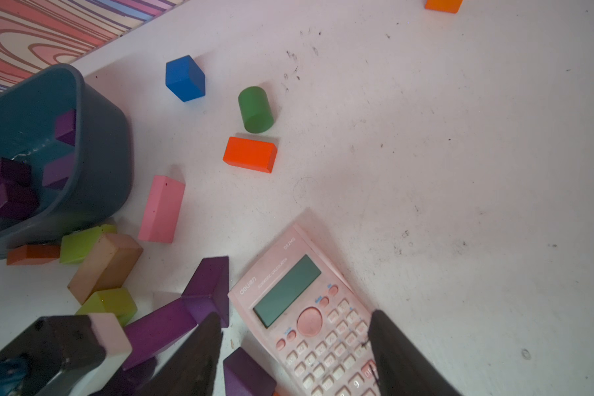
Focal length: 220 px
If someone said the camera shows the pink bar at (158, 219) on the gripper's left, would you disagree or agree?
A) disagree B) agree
B
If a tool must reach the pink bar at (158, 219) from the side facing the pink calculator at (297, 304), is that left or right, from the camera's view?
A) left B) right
B
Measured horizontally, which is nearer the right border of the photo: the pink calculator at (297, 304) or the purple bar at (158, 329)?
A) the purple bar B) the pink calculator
B
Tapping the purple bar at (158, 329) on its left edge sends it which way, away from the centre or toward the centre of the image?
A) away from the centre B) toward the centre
B
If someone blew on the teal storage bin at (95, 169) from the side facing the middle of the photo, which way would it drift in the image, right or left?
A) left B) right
A
